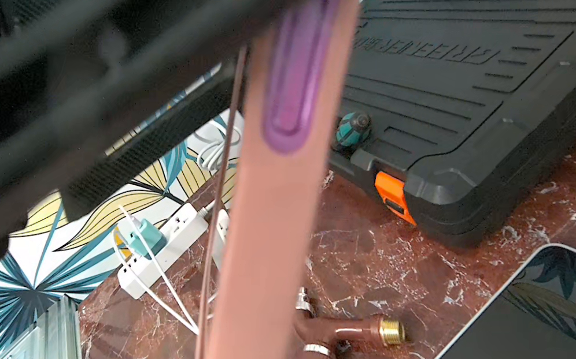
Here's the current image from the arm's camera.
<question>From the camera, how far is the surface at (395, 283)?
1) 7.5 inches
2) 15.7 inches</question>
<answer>2</answer>
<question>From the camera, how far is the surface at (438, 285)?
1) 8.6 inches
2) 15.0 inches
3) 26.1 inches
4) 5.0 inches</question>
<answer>2</answer>
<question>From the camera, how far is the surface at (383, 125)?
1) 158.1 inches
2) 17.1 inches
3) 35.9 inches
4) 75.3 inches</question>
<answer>2</answer>
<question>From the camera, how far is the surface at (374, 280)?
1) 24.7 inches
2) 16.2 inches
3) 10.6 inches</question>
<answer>2</answer>
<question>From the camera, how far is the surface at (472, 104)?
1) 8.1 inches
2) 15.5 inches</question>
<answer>2</answer>
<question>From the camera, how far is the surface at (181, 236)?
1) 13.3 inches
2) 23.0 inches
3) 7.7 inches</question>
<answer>2</answer>
